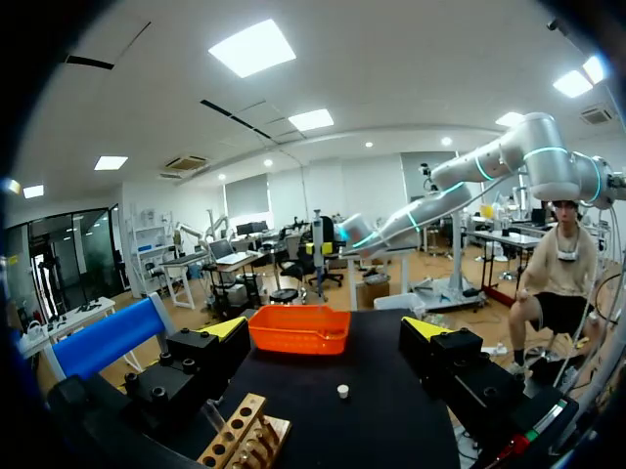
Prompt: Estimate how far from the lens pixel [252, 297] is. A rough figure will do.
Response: 277 cm.

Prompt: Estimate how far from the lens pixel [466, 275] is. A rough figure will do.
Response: 270 cm.

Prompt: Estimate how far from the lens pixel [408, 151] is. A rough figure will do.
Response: 470 cm.

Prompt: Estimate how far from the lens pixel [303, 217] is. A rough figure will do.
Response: 539 cm.

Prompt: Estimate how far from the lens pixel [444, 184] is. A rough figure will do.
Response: 58 cm.

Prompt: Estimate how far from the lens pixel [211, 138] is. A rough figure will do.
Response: 268 cm.

